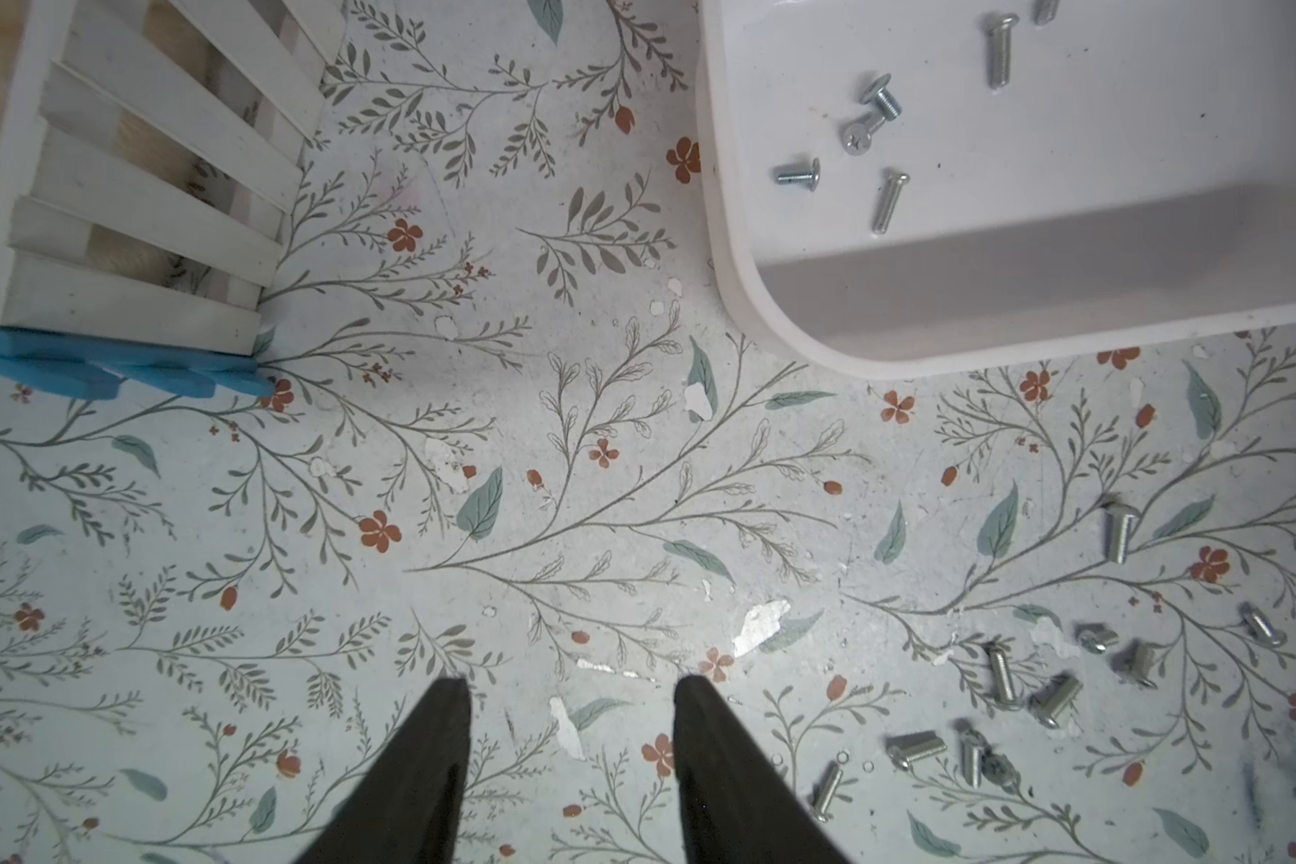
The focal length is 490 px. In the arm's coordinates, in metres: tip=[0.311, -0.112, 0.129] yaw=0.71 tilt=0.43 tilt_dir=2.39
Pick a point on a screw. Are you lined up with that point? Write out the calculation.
Screw: pixel (999, 34)
Going straight down, the gripper lands at: (598, 537)
Error right in the picture ≈ 0.158 m
Error up in the picture ≈ 0.194 m
Picture right, in the arm's axes = (cos(yaw), sin(yaw)) = (cos(0.71), sin(0.71)) = (0.758, 0.652)
Picture up, in the arm's axes = (-sin(yaw), cos(yaw)) = (-0.652, 0.758)
Move = error right × picture right + error up × picture up = 0.158 × (0.758, 0.652) + 0.194 × (-0.652, 0.758) = (-0.007, 0.250) m
Goal = tip + move = (0.311, -0.112) + (-0.007, 0.250) = (0.304, 0.138) m
Distance to move = √((-0.007)² + 0.250²) = 0.250 m
Lined up (within 0.02 m)? 0.250 ≥ 0.02, so no
